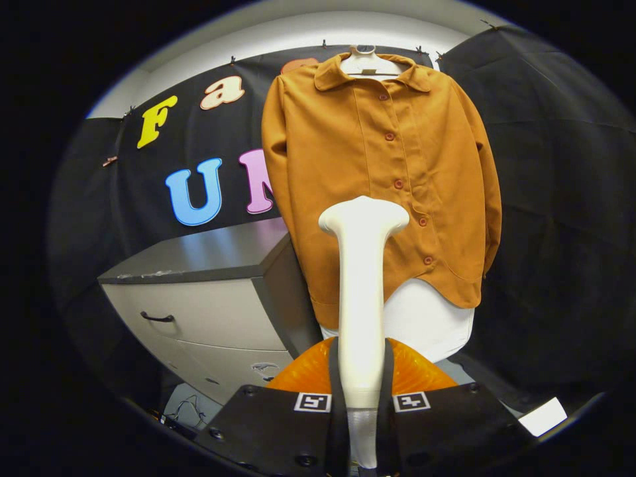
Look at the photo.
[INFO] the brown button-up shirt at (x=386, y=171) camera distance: 36.1 centimeters
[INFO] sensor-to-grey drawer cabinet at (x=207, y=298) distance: 29.0 centimeters
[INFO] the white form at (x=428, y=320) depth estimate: 38.7 centimeters
